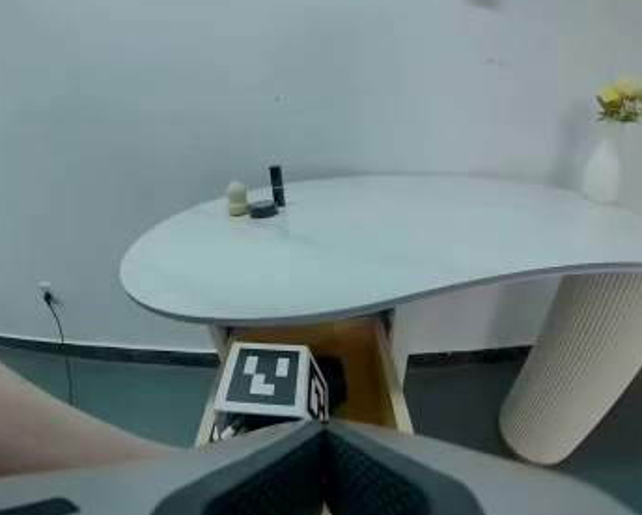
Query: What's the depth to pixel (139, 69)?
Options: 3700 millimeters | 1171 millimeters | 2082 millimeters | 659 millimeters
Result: 659 millimeters
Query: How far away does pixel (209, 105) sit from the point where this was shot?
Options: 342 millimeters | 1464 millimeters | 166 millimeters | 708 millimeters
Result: 708 millimeters
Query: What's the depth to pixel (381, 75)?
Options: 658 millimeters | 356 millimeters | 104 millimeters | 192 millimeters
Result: 658 millimeters
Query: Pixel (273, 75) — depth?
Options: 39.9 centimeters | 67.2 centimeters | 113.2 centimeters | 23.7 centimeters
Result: 67.2 centimeters
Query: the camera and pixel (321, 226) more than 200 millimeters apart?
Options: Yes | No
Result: Yes
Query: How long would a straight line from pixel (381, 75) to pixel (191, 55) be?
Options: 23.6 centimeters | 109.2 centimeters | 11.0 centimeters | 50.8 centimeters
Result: 50.8 centimeters
